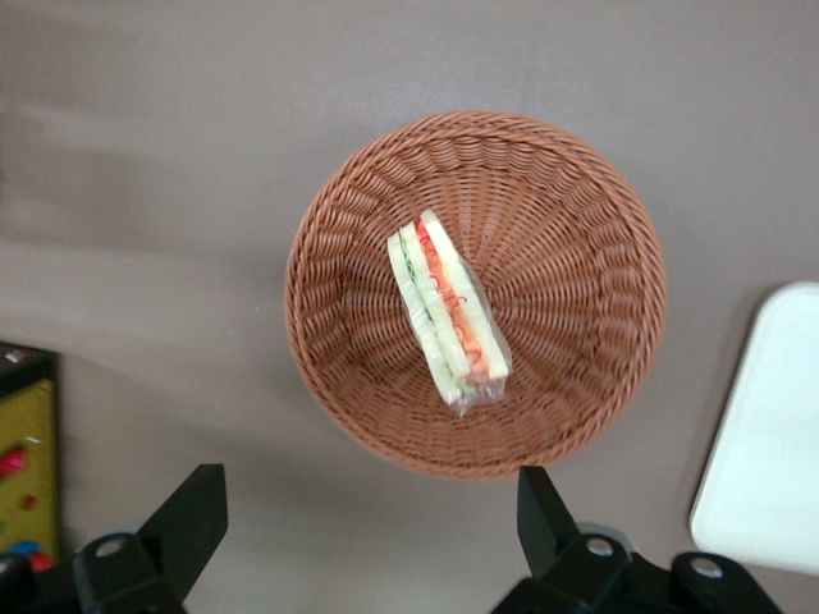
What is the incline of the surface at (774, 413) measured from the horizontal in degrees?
0
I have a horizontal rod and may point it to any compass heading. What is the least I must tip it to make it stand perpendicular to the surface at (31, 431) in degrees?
1
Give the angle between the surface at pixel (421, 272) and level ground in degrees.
45
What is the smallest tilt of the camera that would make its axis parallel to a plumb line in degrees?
14
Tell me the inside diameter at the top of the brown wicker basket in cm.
27.3
